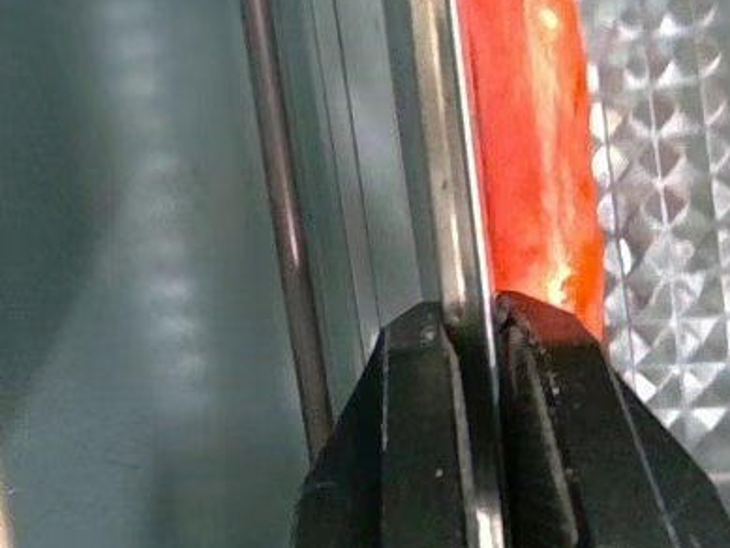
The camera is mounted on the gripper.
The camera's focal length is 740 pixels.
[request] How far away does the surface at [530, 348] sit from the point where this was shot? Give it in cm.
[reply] The estimated depth of the surface at [530, 348] from the camera is 7.4cm.
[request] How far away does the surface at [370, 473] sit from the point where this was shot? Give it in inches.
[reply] The surface at [370, 473] appears at a camera distance of 2.6in.
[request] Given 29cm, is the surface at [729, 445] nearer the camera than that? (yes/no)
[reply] yes
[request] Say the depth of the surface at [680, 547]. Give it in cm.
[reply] From the viewpoint of this photo, the surface at [680, 547] is 5.8cm away.
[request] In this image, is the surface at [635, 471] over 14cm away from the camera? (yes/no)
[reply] no
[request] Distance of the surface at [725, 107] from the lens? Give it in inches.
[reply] The estimated depth of the surface at [725, 107] from the camera is 9.0in.
